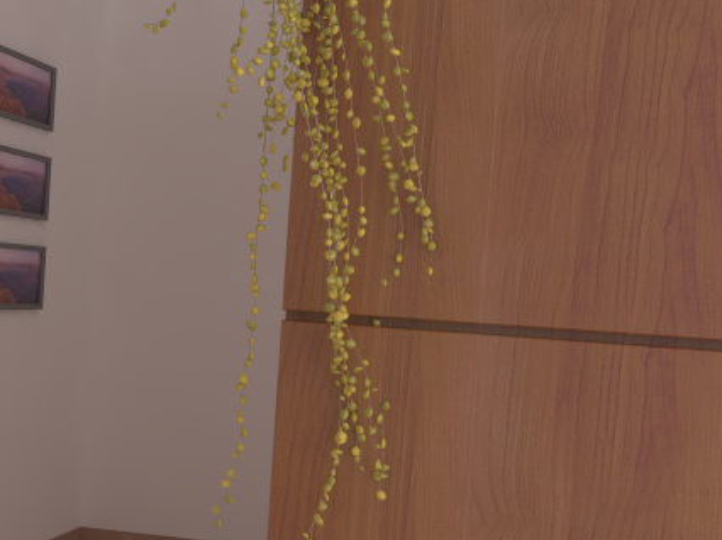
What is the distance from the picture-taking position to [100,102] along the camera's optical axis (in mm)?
6430

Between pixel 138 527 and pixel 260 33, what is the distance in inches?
86.1

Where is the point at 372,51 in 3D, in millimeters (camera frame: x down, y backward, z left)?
(-217, -1523, -10)

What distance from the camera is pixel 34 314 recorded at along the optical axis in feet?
19.0

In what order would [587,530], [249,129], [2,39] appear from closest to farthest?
[587,530]
[2,39]
[249,129]

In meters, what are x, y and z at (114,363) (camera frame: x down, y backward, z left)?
(0.40, -6.47, 1.07)

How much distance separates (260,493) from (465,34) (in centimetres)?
501

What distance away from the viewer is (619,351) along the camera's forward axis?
1.48 metres

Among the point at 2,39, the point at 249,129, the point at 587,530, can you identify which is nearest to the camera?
the point at 587,530

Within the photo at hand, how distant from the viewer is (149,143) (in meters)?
6.46

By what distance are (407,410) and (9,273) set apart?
423 cm

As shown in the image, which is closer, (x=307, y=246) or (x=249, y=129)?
(x=307, y=246)

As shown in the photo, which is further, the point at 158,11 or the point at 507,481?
the point at 158,11

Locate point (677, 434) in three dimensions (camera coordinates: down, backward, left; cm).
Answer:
(16, -147, -30)

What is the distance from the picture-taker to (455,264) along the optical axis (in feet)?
4.94

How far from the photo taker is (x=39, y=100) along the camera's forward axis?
5720mm

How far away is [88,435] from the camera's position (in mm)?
6477

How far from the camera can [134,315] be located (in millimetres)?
6454

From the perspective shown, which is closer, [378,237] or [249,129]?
[378,237]

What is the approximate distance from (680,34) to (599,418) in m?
0.37

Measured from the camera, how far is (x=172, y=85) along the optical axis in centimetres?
645

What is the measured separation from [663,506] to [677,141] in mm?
349

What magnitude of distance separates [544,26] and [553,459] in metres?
0.42
